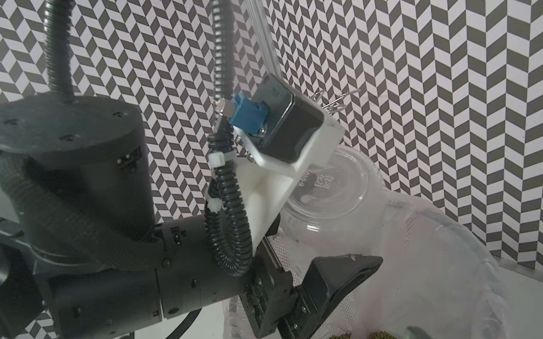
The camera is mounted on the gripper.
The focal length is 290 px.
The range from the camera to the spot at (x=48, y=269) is 13.0 cm.
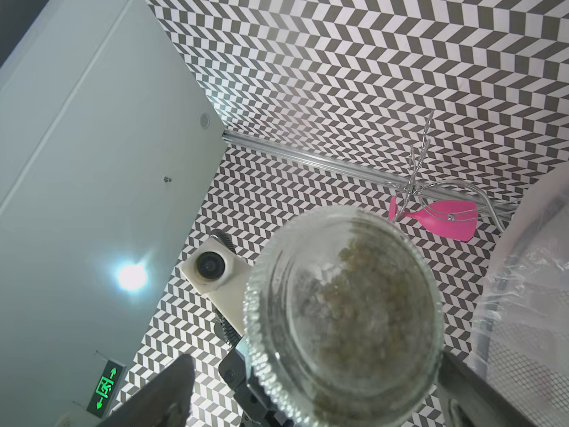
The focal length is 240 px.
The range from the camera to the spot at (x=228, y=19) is 48.0 cm.
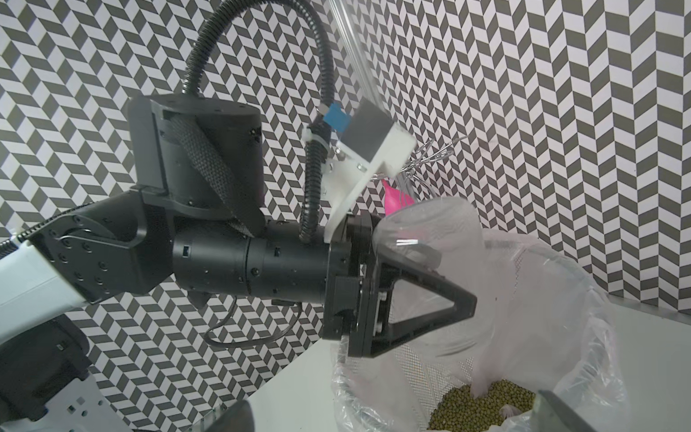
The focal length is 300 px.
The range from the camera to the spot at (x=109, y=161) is 63.6 cm.
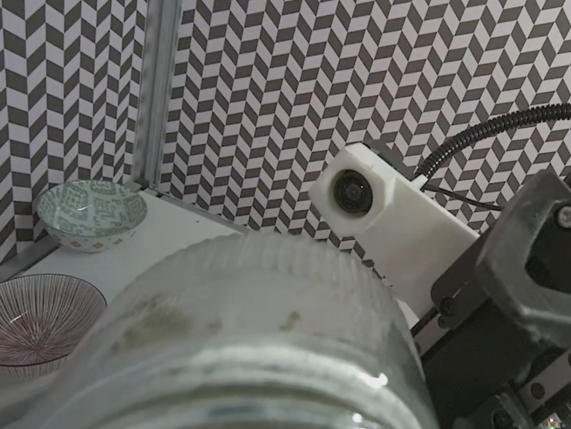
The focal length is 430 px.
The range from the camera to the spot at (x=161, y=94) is 76.0 cm.
